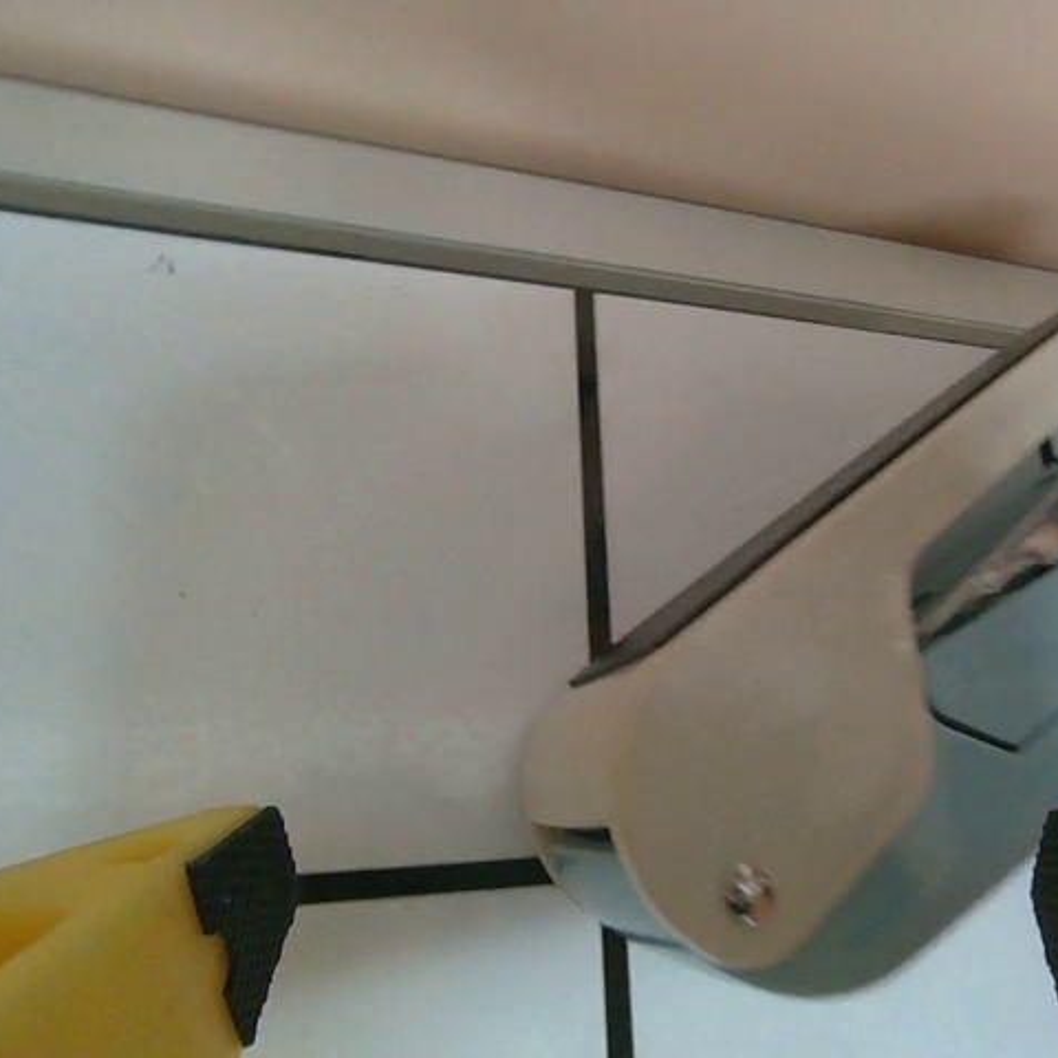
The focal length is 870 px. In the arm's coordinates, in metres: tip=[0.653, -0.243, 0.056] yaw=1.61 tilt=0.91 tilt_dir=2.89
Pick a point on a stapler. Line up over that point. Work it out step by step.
Stapler: at (832, 728)
Spot straight below the gripper: (663, 851)
Error right in the picture ~ 0.020 m
Error up in the picture ~ 0.013 m
Picture right, in the arm's axes = (cos(yaw), sin(yaw)) = (cos(1.61), sin(1.61)) = (-0.039, 0.999)
Picture up, in the arm's axes = (-sin(yaw), cos(yaw)) = (-0.999, -0.039)
Move = error right * picture right + error up * picture up = 0.020 * (-0.039, 0.999) + 0.013 * (-0.999, -0.039) = (-0.014, 0.019) m
New position = tip + move = (0.653, -0.243) + (-0.014, 0.019) = (0.639, -0.224) m
Length of the move = sqrt((-0.014)**2 + 0.019**2) = 0.024 m
Lined up before the move (within 0.02 m)? 0.024 >= 0.02, so no
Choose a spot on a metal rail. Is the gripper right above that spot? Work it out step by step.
Metal rail: at (391, 217)
Spot straight below the gripper: (663, 851)
Error right in the picture ~ -0.038 m
Error up in the picture ~ 0.104 m
Picture right, in the arm's axes = (cos(yaw), sin(yaw)) = (cos(1.61), sin(1.61)) = (-0.039, 0.999)
Picture up, in the arm's axes = (-sin(yaw), cos(yaw)) = (-0.999, -0.039)
Move = error right * picture right + error up * picture up = -0.038 * (-0.039, 0.999) + 0.104 * (-0.999, -0.039) = (-0.102, -0.042) m
New position = tip + move = (0.653, -0.243) + (-0.102, -0.042) = (0.551, -0.285) m
Length of the move = sqrt((-0.102)**2 + (-0.042)**2) = 0.110 m
Lined up (within 0.02 m)? 0.110 >= 0.02, so no
